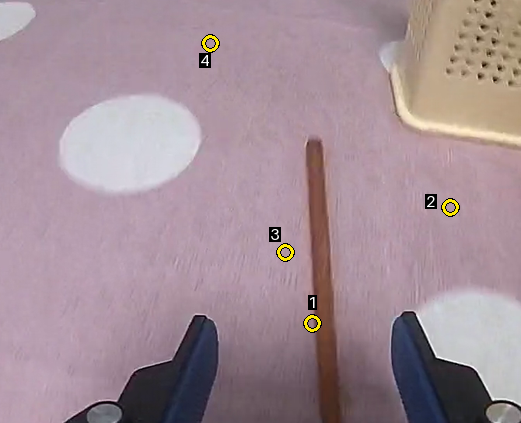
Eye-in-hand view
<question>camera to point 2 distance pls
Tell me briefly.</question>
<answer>8.2 in from the camera.</answer>
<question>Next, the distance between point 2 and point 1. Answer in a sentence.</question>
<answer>It comes to 3.5 in.</answer>
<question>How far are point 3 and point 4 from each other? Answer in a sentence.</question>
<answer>It's about 6.4 in.</answer>
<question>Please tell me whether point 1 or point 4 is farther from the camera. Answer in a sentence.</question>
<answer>Point 4 is more distant.</answer>
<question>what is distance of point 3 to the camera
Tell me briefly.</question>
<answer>Roughly 7.4 in from the viewpoint.</answer>
